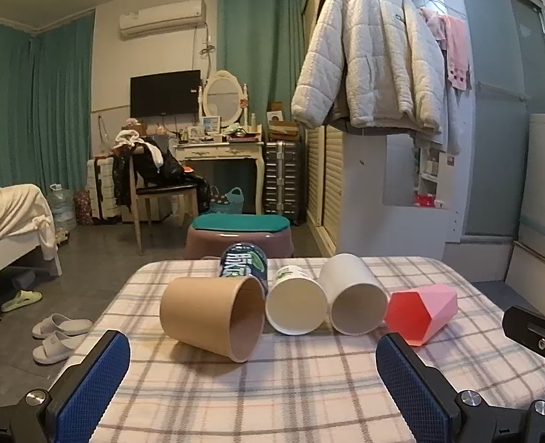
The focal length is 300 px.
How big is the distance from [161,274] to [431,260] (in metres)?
0.509

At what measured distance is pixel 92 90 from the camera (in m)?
2.632

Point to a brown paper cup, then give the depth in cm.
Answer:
(210, 317), 26.1 cm

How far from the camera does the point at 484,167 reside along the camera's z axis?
53.55 inches

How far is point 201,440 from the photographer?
185mm

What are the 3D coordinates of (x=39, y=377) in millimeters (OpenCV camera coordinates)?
(-835, 543, 732)

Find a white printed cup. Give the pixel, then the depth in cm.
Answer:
(295, 305), 33.0 cm

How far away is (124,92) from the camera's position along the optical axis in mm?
2636

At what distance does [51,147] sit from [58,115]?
395mm

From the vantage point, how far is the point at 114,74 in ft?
8.485

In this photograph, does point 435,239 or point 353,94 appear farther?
point 435,239

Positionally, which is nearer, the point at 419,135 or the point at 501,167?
the point at 419,135

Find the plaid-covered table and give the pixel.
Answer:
(263, 403)

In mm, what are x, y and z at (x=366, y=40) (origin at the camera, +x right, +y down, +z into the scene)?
(379, -720, 1001)

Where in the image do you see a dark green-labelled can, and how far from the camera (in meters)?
(242, 262), 0.376 meters

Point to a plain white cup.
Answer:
(354,298)

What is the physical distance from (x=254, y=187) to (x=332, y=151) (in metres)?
0.982

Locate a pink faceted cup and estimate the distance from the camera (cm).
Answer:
(423, 312), 28.2 cm

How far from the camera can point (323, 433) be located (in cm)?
19.6

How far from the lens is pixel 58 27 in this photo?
239.4 cm

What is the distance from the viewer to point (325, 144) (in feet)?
6.717

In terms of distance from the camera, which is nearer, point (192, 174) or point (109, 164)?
point (192, 174)

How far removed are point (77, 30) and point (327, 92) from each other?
10.846 feet
